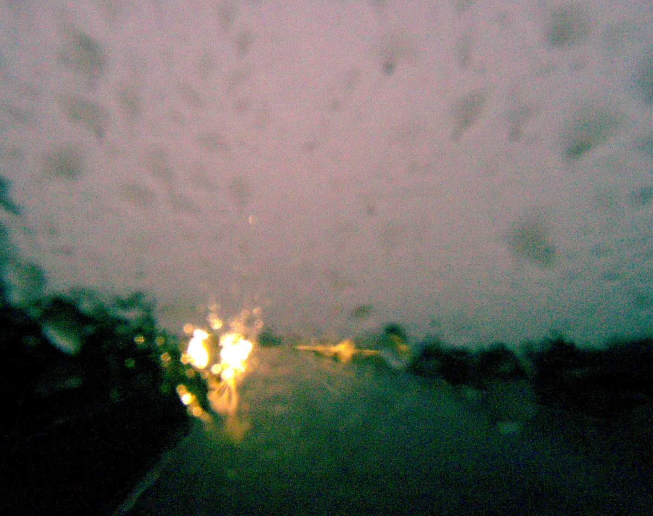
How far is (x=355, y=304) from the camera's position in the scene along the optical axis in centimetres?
307

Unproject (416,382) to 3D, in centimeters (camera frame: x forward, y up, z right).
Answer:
(1368, -403, 294)

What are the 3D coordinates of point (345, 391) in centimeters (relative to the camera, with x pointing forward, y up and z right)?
(1177, -379, 57)

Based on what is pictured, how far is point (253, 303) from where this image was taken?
304 centimetres

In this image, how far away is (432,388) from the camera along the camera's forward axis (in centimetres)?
1222

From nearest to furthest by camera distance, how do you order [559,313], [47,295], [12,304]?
[559,313] → [12,304] → [47,295]

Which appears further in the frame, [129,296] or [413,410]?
[129,296]

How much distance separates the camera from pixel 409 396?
1084 centimetres

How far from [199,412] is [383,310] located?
7.86 m

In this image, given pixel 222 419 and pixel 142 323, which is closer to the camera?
pixel 222 419

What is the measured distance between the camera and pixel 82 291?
12634 millimetres

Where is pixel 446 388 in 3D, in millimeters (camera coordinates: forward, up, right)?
(11837, -3666, 3372)

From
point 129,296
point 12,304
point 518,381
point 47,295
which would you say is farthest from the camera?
point 129,296

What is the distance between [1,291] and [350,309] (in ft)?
25.4

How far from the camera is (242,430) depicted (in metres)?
7.02

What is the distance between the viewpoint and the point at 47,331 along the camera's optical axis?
1344 centimetres

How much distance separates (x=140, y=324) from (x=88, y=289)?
17124mm

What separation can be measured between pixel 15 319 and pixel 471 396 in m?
10.4

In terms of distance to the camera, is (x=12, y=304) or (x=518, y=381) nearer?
(x=12, y=304)

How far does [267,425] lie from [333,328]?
5.15m

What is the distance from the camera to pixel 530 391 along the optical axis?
1031 cm

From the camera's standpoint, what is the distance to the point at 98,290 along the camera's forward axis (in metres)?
12.6

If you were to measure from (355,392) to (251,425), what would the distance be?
4.86m
